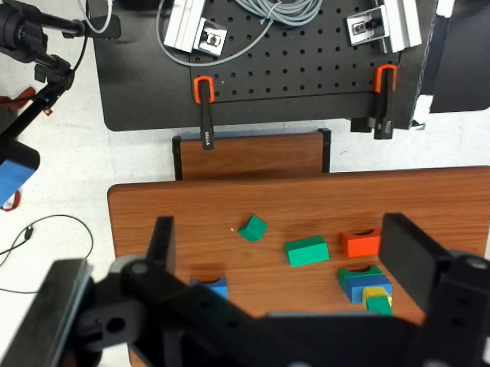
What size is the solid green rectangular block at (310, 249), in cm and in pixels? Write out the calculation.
Actual size ≈ 6.2 cm
Edge pixels: (287, 255), (326, 246)
Size in pixels = √((326 - 287)² + (255 - 246)²) = 40 px
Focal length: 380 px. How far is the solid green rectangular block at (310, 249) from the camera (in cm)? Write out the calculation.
Distance = focal length × actual size / size in pixels = 380 × 6.2 / 40 = 58.9 cm
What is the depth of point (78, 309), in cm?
9.6
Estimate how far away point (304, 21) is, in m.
0.539
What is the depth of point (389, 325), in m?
0.092
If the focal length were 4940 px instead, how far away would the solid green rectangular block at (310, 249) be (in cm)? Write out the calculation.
Distance = focal length × actual size / size in pixels = 4940 × 6.2 / 40 = 765.7 cm
